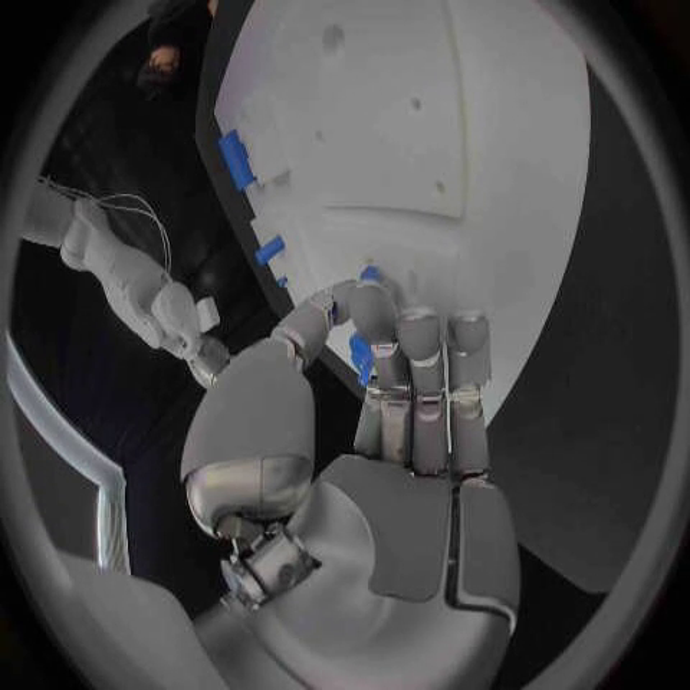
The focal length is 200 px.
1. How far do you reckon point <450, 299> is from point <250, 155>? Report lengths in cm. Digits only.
23.4
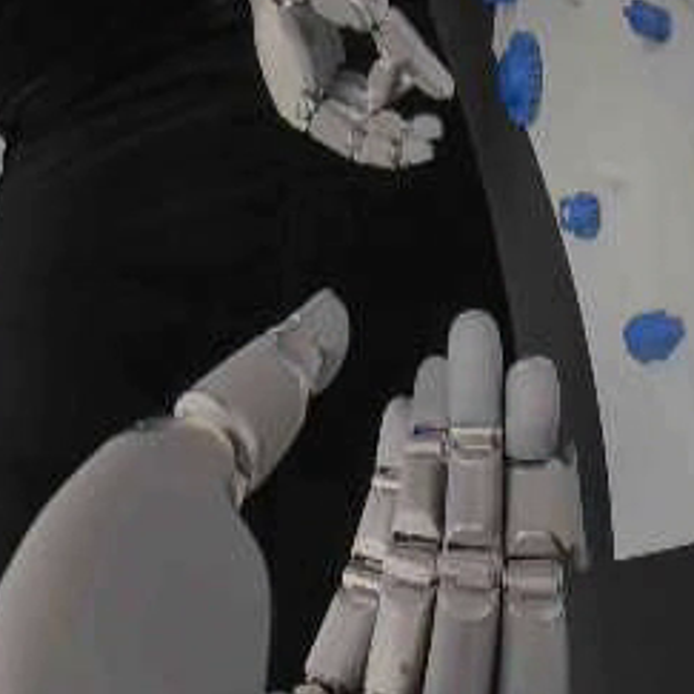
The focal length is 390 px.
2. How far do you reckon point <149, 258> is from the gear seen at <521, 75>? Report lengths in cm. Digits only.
87.9
